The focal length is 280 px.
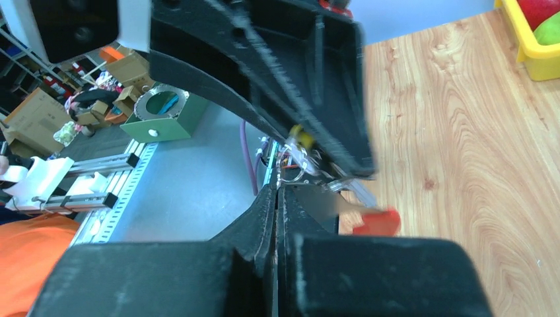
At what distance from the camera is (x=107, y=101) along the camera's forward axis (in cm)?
302.0

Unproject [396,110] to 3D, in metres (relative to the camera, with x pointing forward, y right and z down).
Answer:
(0.457, 0.193, -0.075)

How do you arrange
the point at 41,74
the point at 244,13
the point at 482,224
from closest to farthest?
the point at 244,13 → the point at 482,224 → the point at 41,74

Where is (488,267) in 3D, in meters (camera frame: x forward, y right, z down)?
(0.286, 0.216, 0.113)

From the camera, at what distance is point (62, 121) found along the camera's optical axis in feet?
11.159

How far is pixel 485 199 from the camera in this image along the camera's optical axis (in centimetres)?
32.4

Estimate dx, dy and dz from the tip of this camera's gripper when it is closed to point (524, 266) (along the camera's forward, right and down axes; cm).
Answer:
(12.6, 24.8, 8.9)

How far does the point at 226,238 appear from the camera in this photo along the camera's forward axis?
0.255 ft

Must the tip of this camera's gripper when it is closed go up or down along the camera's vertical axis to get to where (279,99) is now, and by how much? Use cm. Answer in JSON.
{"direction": "up", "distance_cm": 4.4}

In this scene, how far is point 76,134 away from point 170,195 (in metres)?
3.627

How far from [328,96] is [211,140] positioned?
0.513 metres

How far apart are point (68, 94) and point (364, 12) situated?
14.017 ft

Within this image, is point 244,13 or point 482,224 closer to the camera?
point 244,13

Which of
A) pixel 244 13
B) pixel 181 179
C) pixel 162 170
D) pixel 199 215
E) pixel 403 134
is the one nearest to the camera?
pixel 244 13

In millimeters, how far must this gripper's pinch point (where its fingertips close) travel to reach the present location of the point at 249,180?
351

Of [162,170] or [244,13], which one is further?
[162,170]

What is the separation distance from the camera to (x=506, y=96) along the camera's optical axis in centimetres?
39.0

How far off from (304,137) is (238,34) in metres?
0.054

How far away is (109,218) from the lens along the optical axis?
61.2 cm

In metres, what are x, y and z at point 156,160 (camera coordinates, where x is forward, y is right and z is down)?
(0.666, -0.283, 0.009)

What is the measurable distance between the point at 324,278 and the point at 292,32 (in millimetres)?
134

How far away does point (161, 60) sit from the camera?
0.468 feet

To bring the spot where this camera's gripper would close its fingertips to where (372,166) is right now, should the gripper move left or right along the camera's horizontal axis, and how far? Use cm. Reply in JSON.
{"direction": "right", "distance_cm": 4.7}

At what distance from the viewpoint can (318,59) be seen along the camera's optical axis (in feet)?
0.443

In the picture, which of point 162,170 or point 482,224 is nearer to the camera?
point 482,224

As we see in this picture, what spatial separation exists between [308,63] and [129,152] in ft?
2.210

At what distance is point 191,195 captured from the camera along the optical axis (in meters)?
0.541
